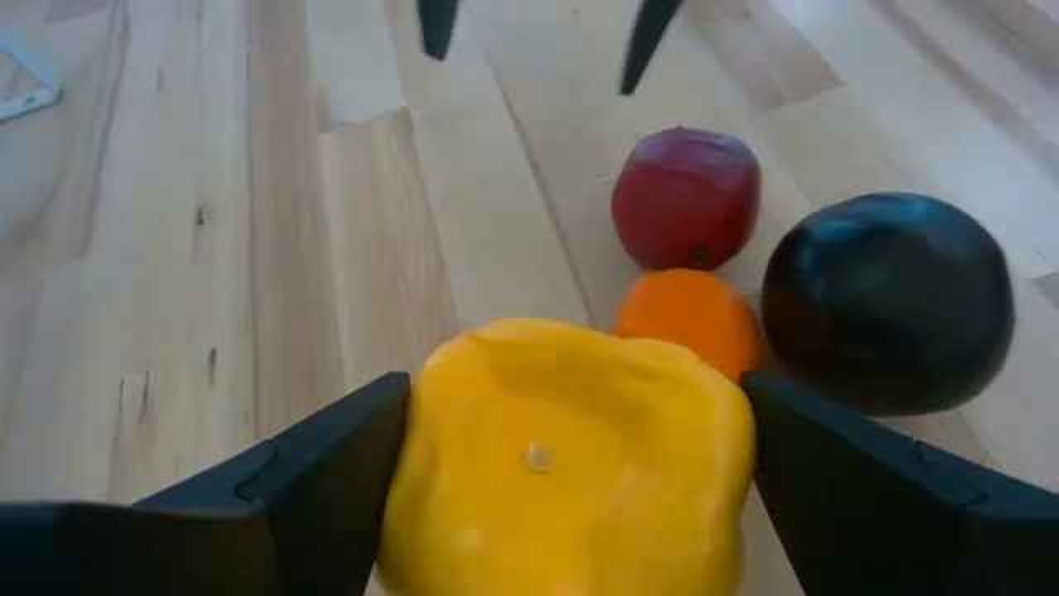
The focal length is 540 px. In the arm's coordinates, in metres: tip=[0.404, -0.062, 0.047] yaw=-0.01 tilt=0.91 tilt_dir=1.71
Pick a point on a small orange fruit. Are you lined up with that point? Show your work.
Small orange fruit: at (687, 320)
Spot straight below the gripper: (582, 397)
Gap right in the picture ≈ 0.027 m
Gap up in the picture ≈ 0.031 m
Picture right, in the arm's axes = (cos(yaw), sin(yaw)) = (cos(-0.01), sin(-0.01)) = (1.000, -0.010)
Picture up, in the arm's axes = (-sin(yaw), cos(yaw)) = (0.010, 1.000)
Move = gap right * picture right + gap up * picture up = 0.027 * (1.000, -0.010) + 0.031 * (0.010, 1.000) = (0.027, 0.031) m
Goal = tip + move = (0.404, -0.062) + (0.027, 0.031) = (0.431, -0.031) m
Length of the move = sqrt(0.027^2 + 0.031^2) = 0.041 m
Lined up (within 0.02 m)? 0.041 >= 0.02, so no
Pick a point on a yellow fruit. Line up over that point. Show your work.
Yellow fruit: at (571, 456)
Spot straight below the gripper: (582, 397)
Gap right in the picture ≈ -0.001 m
Gap up in the picture ≈ -0.015 m
Picture right, in the arm's axes = (cos(yaw), sin(yaw)) = (cos(-0.01), sin(-0.01)) = (1.000, -0.010)
Picture up, in the arm's axes = (-sin(yaw), cos(yaw)) = (0.010, 1.000)
Move = gap right * picture right + gap up * picture up = -0.001 * (1.000, -0.010) + (-0.015) * (0.010, 1.000) = (-0.001, -0.015) m
Goal = tip + move = (0.404, -0.062) + (-0.001, -0.015) = (0.403, -0.077) m
Length of the move = sqrt((-0.001)^2 + (-0.015)^2) = 0.015 m
Lined up to begin with (within 0.02 m)? 0.015 < 0.02, so yes
